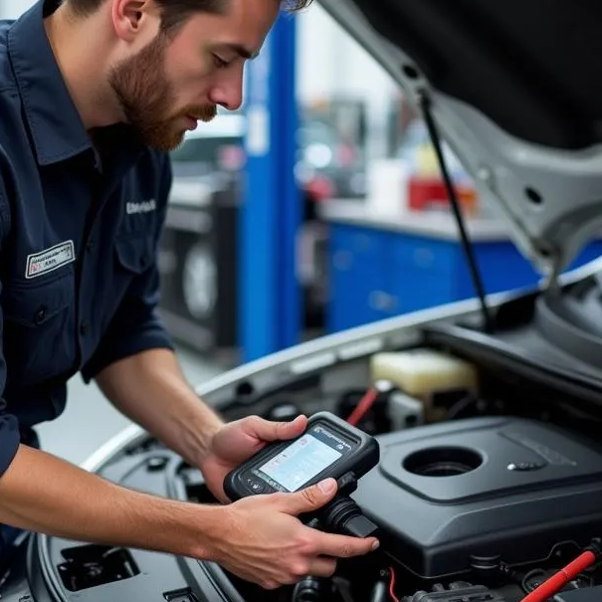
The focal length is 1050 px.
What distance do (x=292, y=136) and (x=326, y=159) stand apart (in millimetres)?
3602

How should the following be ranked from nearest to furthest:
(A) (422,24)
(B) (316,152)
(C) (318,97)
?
(A) (422,24)
(B) (316,152)
(C) (318,97)

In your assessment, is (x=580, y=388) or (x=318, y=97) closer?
(x=580, y=388)

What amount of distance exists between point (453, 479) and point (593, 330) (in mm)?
562

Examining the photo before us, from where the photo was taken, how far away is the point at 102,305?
1.61 meters

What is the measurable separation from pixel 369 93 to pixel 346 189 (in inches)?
290

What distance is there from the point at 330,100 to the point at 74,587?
817 centimetres

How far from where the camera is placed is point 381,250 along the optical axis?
4842 millimetres

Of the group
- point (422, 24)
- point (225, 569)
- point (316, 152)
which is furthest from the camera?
point (316, 152)

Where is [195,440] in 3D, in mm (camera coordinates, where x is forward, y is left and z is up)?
(1698, 171, -226)

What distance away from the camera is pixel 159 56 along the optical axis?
51.5 inches

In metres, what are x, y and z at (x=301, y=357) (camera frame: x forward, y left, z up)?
(2.09, 0.00, -0.11)

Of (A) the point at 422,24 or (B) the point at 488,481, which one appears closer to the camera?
(B) the point at 488,481

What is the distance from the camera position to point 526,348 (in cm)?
190

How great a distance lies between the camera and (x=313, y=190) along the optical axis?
6373mm

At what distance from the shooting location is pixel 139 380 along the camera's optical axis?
5.84 feet

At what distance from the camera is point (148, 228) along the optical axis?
1.70m

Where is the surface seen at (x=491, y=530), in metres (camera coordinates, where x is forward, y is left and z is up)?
(1.32, -0.24, -0.29)

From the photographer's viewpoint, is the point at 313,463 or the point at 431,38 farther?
the point at 431,38

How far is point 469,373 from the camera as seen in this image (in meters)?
1.98

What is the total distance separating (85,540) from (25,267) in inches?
13.9

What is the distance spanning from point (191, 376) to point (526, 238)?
3.43 m

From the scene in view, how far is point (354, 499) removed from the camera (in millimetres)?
1453
